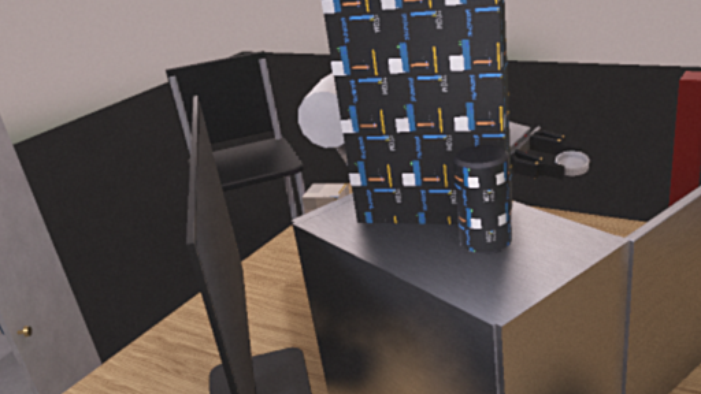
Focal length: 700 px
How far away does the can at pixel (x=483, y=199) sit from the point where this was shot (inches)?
32.4 inches

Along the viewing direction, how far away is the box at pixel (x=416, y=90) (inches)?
34.6 inches

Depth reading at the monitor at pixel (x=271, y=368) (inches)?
48.7 inches

